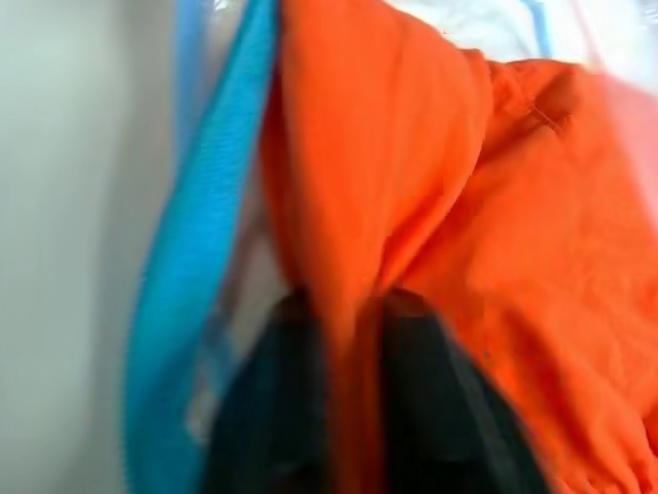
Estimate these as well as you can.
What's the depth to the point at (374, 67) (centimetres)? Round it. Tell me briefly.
About 10 cm.
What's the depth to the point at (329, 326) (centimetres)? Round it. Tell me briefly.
About 8 cm.
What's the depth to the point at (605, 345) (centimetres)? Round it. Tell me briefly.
About 12 cm.
